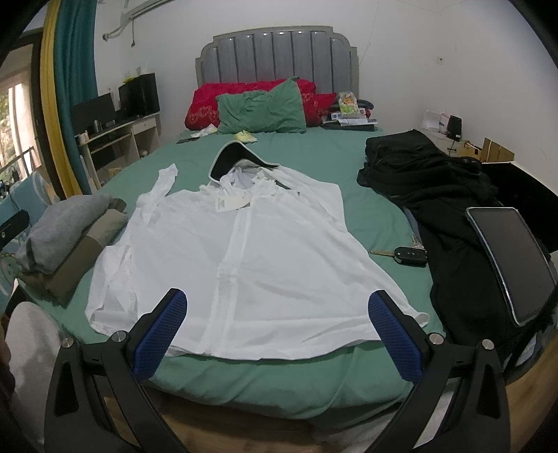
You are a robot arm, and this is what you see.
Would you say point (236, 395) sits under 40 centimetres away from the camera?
Yes
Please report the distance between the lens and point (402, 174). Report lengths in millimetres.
443
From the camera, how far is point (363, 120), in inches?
45.7
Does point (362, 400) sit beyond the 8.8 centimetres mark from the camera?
Yes
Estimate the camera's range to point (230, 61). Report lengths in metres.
1.435
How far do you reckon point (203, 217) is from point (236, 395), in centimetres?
38.5
